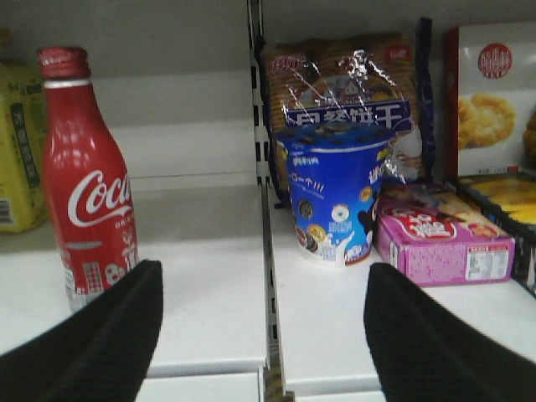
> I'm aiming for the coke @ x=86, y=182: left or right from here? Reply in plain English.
The side of the gripper that the coke @ x=86, y=182 is on is the left.
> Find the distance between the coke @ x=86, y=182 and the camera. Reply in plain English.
The distance between the lens and the coke @ x=86, y=182 is 9.9 inches.
